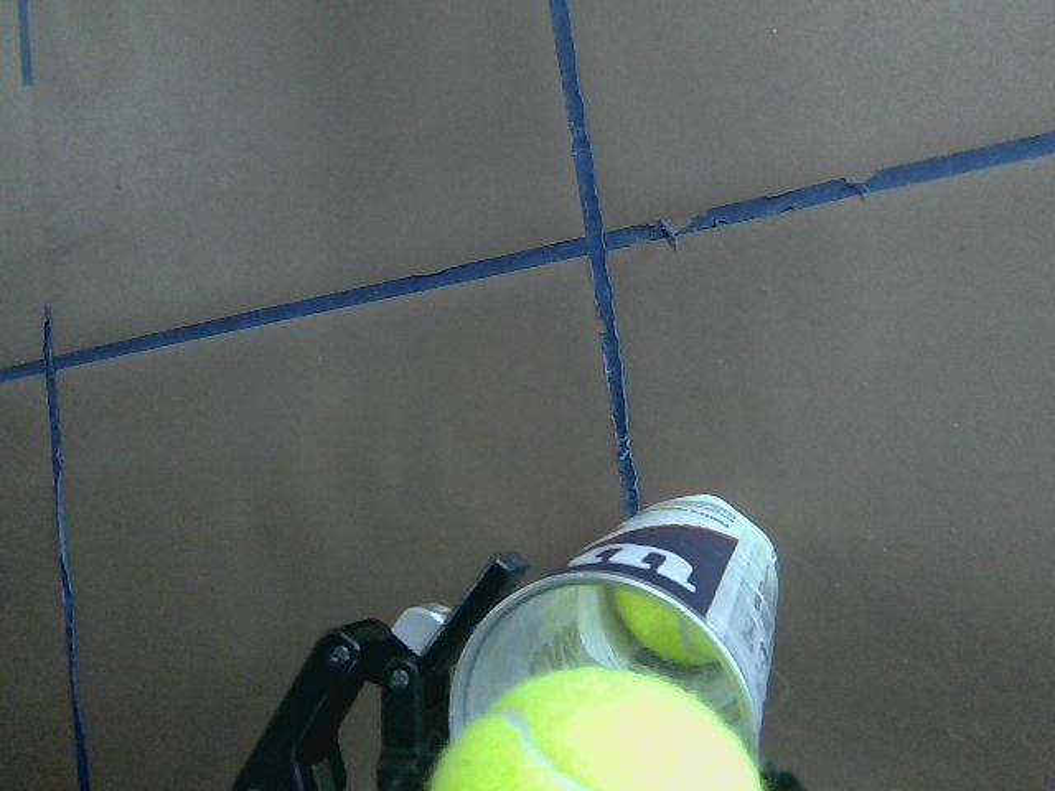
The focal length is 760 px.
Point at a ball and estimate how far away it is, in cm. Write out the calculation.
Location: (584, 729)
Opposite edges: (465, 729), (729, 729)
Size in the image = 729 − 465 = 264 px
Actual size ≈ 4.9 cm
Distance = focal length × actual size / size in the image = 760 × 4.9 / 264 = 14.1 cm
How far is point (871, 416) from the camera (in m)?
0.358
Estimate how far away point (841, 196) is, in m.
0.365
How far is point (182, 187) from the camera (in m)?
0.498
